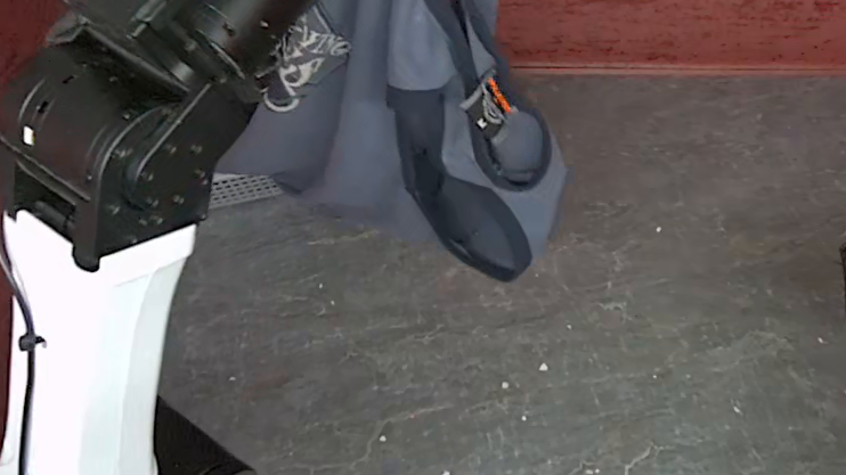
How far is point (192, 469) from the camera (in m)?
0.47
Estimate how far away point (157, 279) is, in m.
0.36
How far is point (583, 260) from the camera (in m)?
1.04
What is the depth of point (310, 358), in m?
0.94
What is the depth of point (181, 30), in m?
0.34
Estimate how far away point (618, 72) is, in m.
1.26
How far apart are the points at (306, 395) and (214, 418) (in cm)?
9.7
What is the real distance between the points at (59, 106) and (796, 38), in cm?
108.1
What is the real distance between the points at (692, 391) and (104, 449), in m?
0.67
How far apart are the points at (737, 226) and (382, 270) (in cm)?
46.1
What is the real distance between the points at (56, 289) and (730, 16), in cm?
100.8
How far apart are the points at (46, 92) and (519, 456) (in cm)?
67.6
